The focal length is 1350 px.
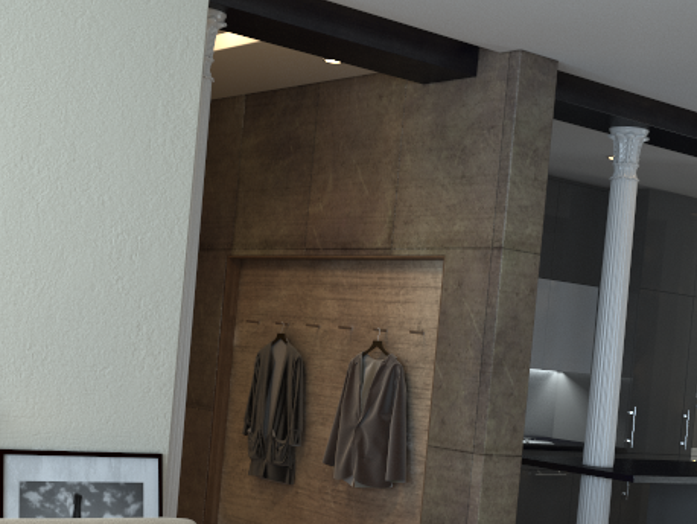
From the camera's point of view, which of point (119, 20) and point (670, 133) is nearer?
point (119, 20)

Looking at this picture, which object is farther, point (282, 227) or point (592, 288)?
point (592, 288)

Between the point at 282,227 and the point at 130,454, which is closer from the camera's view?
the point at 130,454

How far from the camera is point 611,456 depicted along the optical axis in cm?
773

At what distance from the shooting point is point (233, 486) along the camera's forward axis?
27.2 feet

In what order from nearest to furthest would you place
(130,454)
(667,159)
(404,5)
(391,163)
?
(130,454), (404,5), (391,163), (667,159)

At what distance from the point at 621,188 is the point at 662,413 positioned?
3.68 m

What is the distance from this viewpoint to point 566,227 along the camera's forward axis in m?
10.8

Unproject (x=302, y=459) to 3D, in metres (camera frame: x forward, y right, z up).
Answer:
(7.79, -0.27, -1.15)

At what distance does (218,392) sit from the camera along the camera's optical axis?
8391 mm

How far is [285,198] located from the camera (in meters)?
8.02

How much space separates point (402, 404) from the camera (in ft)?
23.2

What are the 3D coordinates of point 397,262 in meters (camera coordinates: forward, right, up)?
(7.33, 0.27, -0.01)

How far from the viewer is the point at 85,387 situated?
17.0 ft

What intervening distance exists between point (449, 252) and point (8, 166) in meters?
2.59

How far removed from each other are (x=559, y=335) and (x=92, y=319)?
6.21 metres

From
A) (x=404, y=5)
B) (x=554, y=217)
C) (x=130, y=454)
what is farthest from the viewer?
(x=554, y=217)

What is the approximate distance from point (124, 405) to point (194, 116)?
119 cm

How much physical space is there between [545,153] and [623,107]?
3.38 feet

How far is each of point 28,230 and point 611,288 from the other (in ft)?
12.7

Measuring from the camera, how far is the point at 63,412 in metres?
5.11

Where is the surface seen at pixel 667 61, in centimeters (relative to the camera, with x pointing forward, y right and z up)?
(662, 154, 96)

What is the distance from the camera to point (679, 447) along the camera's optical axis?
11.1 meters
